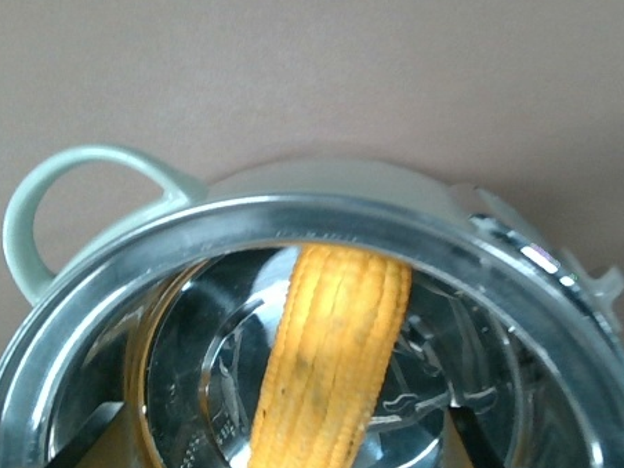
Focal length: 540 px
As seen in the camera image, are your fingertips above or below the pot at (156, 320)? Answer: Below
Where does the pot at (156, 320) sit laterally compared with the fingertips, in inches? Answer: 2.6 left
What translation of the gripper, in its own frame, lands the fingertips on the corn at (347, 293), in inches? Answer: 0.7 right, 1.2 up and 1.6 forward
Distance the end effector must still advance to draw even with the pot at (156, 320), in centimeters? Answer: 7.7
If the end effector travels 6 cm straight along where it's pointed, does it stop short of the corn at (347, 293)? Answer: Nope
